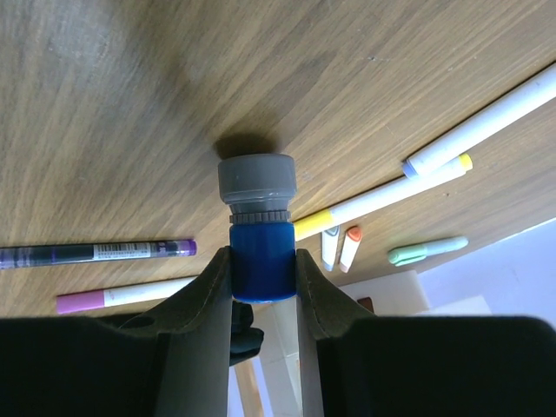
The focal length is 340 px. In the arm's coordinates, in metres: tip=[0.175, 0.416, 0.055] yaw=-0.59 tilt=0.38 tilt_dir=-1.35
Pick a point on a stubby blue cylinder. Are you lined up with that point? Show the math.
Stubby blue cylinder: pixel (263, 247)
Going straight down, the gripper lands at: (243, 175)
Gap right in the image ~ -0.001 m
Gap up in the image ~ 0.017 m, ignoring height (the point only appears below the landing spot because of the viewpoint)
Image right, in the arm's axes = (cos(yaw), sin(yaw)) = (cos(-0.59), sin(-0.59)) = (0.831, -0.556)
Image up, in the arm's axes = (-sin(yaw), cos(yaw)) = (0.556, 0.831)
Move = gap right * image right + gap up * image up = -0.001 * (0.831, -0.556) + 0.017 * (0.556, 0.831) = (0.009, 0.015) m
Target = tip + move = (0.175, 0.416) + (0.009, 0.015) = (0.184, 0.431) m
Length of the move = sqrt(0.009**2 + 0.015**2) = 0.017 m
Lined up (within 0.02 m)? 0.017 < 0.02, so yes
